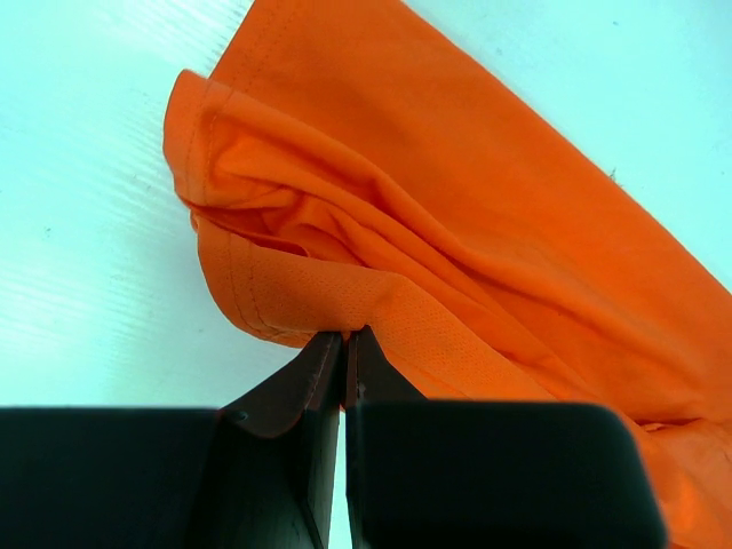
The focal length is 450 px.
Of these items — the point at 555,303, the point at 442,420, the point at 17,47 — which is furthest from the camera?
the point at 555,303

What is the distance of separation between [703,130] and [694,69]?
0.040 meters

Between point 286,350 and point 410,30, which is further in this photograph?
point 286,350

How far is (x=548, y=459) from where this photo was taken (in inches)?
1.26

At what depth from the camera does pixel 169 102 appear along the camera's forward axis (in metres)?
0.180

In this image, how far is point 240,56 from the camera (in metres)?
0.185

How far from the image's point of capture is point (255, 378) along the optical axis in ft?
0.770

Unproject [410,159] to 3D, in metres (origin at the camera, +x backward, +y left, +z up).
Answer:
(-0.218, -0.024, 0.060)

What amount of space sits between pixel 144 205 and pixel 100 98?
0.145 feet

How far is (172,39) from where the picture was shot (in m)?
0.178

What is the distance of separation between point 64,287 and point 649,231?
12.75 inches

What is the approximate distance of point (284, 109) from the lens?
0.641ft

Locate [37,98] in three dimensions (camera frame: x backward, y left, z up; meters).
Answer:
(-0.170, 0.125, 0.070)

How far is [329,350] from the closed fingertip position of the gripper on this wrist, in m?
0.033

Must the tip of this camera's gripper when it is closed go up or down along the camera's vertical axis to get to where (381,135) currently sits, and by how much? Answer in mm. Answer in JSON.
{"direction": "up", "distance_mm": 86}

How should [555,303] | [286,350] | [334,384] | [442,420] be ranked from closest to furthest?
[442,420] < [334,384] < [286,350] < [555,303]

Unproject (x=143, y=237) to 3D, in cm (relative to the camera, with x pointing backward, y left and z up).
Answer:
(-19.7, 9.6, 2.0)

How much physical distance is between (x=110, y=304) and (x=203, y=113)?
95 millimetres

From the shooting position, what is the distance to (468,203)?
235mm

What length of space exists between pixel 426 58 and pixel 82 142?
15.3 centimetres

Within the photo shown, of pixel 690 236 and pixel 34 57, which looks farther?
pixel 690 236

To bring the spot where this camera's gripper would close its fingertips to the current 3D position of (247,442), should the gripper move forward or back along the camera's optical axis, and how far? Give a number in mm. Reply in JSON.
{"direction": "back", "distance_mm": 103}

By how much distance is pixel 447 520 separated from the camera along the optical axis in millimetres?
30

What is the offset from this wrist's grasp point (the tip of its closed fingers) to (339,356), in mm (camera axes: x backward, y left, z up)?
(30, 0, -3)

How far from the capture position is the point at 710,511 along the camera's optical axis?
34.9cm

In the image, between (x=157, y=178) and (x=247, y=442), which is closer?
(x=247, y=442)

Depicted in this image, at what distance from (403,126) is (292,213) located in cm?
6.7
